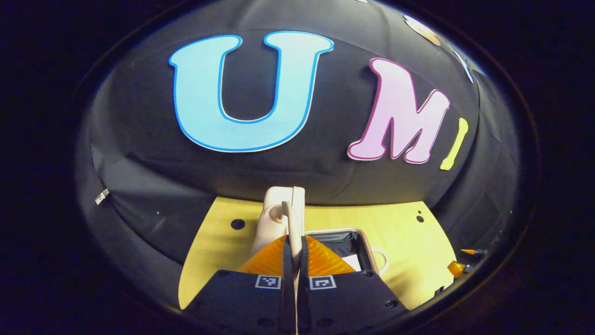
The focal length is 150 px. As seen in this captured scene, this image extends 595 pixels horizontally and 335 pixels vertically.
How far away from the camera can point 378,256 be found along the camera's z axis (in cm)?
41.6

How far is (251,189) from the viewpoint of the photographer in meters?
0.481

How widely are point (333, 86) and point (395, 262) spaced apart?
2.247ft

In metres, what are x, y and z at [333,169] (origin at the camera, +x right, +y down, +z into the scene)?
(0.099, -0.002, 0.398)

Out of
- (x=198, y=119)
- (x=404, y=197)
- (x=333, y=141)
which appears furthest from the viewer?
(x=404, y=197)

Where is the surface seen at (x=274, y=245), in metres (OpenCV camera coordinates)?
(-0.020, 0.074, 0.112)

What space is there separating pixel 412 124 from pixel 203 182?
2.258 feet

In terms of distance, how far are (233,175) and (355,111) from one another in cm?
37.4

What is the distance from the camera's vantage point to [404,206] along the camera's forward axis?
0.643 metres

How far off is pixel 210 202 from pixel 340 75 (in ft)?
2.443

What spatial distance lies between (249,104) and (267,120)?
53mm

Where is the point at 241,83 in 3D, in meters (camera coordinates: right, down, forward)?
(-0.104, -0.187, 0.223)

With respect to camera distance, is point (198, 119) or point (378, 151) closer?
point (198, 119)

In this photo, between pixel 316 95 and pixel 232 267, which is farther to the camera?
pixel 232 267

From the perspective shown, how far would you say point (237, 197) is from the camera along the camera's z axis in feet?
1.950

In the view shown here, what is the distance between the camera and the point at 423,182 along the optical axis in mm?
497

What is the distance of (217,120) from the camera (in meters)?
0.263

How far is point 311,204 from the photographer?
0.599 m

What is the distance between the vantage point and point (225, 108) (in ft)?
0.831

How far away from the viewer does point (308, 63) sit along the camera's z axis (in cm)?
20.7

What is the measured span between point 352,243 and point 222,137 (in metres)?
0.552

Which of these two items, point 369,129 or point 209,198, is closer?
point 369,129

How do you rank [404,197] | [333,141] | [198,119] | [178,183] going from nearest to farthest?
[198,119] → [333,141] → [178,183] → [404,197]
